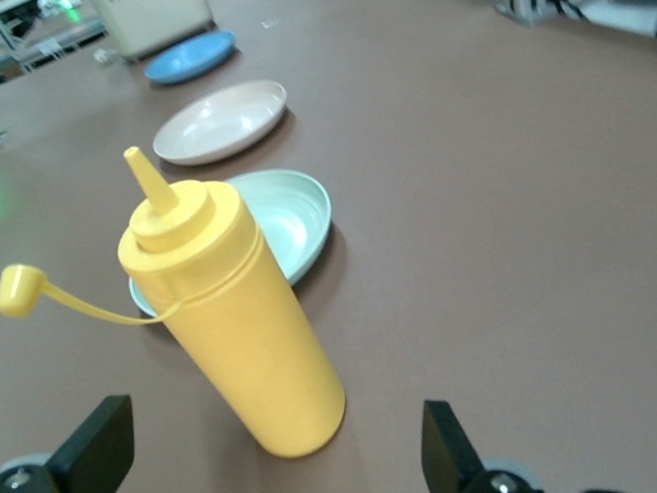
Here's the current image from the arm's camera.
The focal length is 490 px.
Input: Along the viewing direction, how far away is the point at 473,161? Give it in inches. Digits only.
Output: 18.4
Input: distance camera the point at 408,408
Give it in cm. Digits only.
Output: 30.2
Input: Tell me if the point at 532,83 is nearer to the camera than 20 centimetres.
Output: no
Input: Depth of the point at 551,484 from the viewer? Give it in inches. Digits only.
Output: 9.8
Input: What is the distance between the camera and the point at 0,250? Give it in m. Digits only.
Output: 0.638
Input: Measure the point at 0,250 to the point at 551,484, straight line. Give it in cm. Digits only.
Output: 68.0
